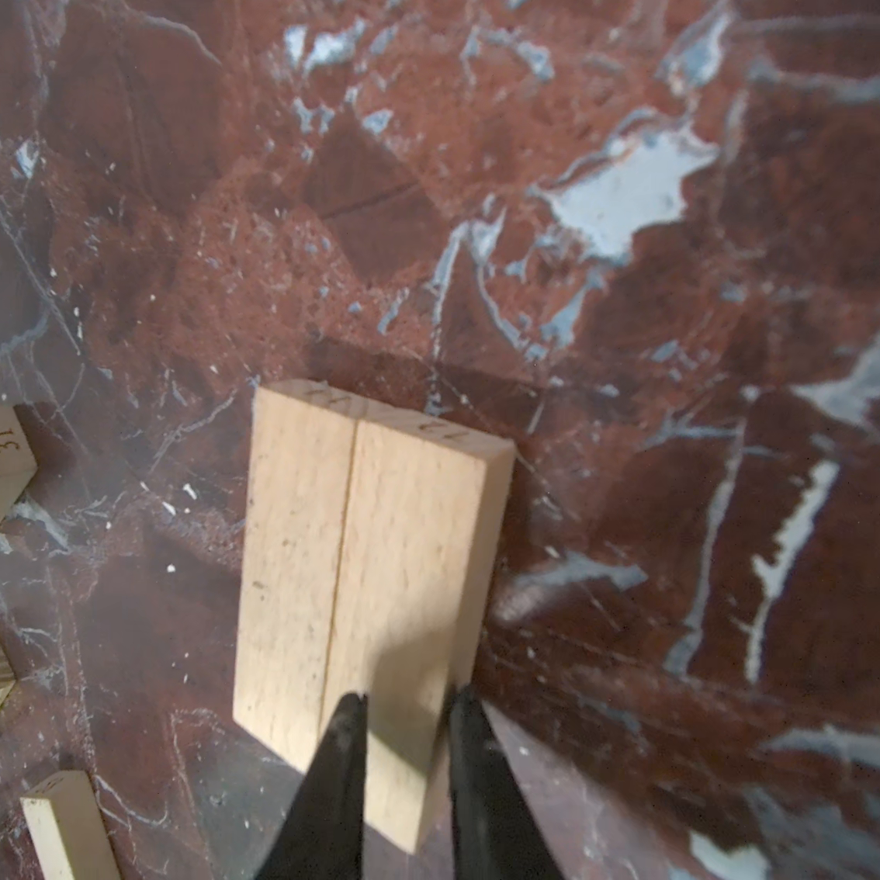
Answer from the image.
How far from the camera would you say the pale wood block at 432,470 is, in cm? A rough figure will do.
9cm

If I'm the end effector, what's the offset to the plank at 308,416 from my fingertips, in cm? A rough figure will do.
left: 2cm / up: 4cm / forward: 3cm

In the image from the wrist camera, what shift lines the gripper up on the pale wood block at 432,470, in cm? A rough figure will do.
right: 1cm / up: 4cm

